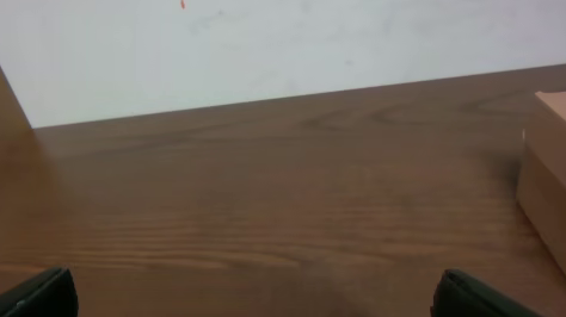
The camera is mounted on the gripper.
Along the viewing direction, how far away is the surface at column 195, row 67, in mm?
about 615 mm

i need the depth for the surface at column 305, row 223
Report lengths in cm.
about 36.8 cm

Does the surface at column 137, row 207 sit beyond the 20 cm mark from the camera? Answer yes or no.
yes

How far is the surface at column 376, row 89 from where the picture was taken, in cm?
about 59.9 cm

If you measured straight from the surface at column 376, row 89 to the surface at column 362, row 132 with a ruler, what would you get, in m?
about 0.132 m

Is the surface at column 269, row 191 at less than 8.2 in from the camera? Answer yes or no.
no

